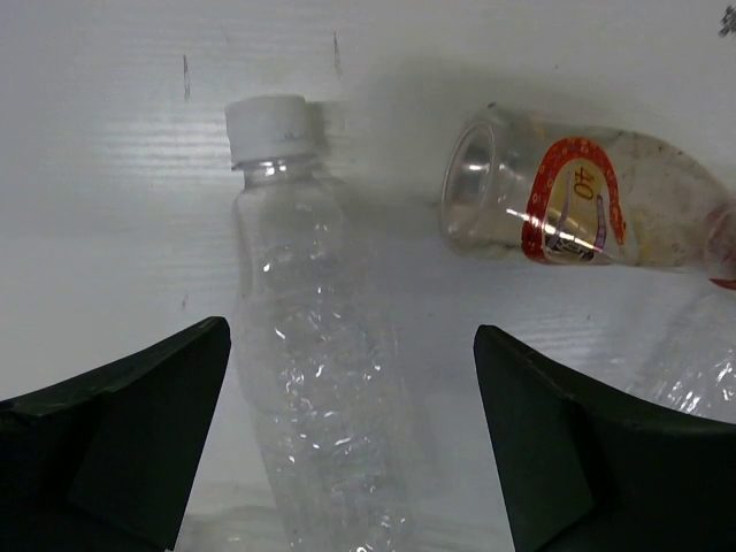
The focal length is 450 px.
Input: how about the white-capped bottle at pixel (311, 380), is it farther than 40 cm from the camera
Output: nope
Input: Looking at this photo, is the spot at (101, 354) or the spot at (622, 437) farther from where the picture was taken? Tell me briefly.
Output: My answer is the spot at (101, 354).
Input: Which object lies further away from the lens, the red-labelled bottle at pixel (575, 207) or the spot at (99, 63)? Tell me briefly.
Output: The more distant is the spot at (99, 63).
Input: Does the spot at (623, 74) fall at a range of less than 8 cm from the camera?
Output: nope
